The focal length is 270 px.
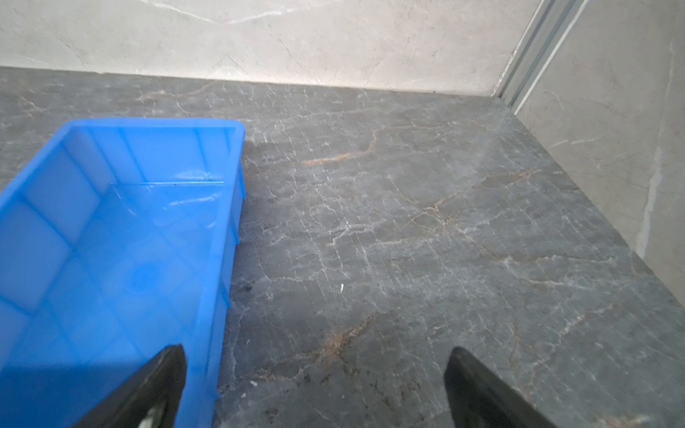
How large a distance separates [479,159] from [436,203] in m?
0.10

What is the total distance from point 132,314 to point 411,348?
180mm

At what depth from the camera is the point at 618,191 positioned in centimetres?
32.4

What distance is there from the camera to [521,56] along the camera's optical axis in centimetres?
41.1

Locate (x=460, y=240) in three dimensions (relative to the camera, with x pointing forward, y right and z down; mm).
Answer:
(243, 100, 21)

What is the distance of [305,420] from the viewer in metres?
0.15

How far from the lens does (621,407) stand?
180 millimetres

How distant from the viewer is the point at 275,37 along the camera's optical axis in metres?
0.36

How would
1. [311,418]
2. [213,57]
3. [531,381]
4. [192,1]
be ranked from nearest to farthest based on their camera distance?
[311,418]
[531,381]
[192,1]
[213,57]

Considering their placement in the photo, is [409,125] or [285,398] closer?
[285,398]

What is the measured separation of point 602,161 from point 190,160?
0.45 m

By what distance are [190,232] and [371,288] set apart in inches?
5.75

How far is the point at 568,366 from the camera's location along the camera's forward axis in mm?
190

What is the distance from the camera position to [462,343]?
0.19 m

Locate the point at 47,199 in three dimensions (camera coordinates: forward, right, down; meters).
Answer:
(0.159, -0.194, -0.009)

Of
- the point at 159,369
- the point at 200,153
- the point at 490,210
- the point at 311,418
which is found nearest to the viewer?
the point at 159,369

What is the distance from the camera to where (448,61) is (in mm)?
410

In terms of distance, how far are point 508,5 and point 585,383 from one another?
0.41 metres

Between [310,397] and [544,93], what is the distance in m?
0.47

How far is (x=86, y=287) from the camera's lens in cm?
16.7

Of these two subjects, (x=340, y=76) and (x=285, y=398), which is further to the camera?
(x=340, y=76)

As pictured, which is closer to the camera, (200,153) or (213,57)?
(200,153)

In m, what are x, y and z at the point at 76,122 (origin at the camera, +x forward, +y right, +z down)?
(0.182, -0.200, -0.064)
